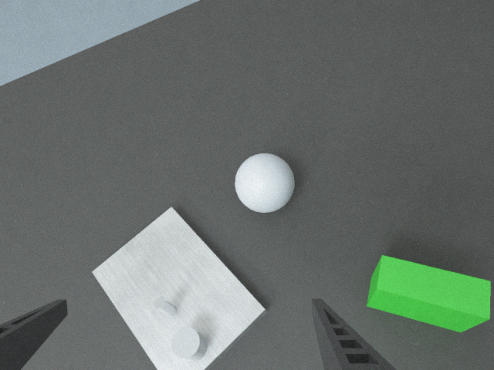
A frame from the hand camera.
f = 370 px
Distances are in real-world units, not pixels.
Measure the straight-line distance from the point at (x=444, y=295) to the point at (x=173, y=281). 0.26 m.
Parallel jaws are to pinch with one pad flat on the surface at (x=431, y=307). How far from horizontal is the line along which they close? 1°.
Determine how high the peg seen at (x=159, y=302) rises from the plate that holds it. 0.04 m.
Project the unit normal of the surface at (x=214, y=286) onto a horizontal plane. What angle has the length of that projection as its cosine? 90°.
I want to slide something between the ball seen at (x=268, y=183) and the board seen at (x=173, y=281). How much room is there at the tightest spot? 0.06 m.
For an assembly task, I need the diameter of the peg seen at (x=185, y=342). 0.03 m.
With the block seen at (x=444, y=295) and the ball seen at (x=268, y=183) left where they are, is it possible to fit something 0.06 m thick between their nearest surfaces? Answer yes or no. Yes.
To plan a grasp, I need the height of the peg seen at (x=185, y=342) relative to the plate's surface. 0.03 m.
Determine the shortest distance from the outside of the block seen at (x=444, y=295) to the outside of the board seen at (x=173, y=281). 0.10 m.
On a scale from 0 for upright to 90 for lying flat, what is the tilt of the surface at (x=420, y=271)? 90°.
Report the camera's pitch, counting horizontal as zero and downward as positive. 59°.
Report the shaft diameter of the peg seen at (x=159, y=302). 0.01 m.
